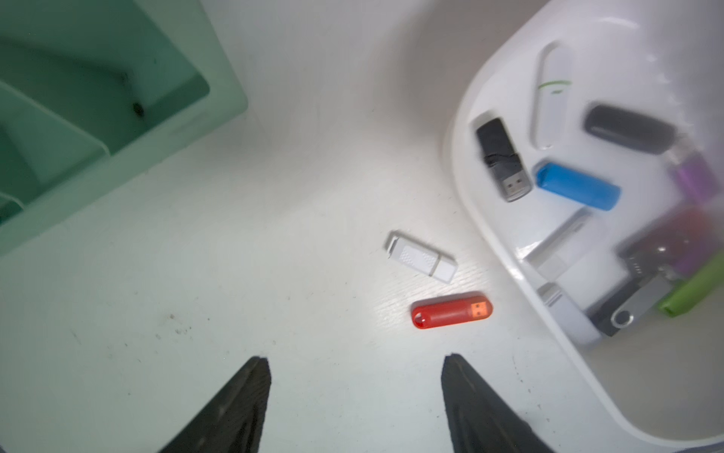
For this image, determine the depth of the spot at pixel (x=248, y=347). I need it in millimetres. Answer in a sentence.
In this image, the depth of the spot at pixel (x=248, y=347) is roughly 235 millimetres.

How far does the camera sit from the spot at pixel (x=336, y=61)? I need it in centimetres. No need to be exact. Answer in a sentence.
Relative to the camera, the spot at pixel (x=336, y=61) sits at a depth of 18 centimetres.

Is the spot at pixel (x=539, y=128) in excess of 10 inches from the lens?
No

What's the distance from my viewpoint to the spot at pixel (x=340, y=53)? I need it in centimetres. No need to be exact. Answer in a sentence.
In camera coordinates, the spot at pixel (x=340, y=53) has a depth of 17 centimetres.

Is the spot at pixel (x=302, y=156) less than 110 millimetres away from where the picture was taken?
No

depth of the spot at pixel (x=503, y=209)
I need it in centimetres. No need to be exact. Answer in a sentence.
From the lens, the spot at pixel (x=503, y=209) is about 19 centimetres away.

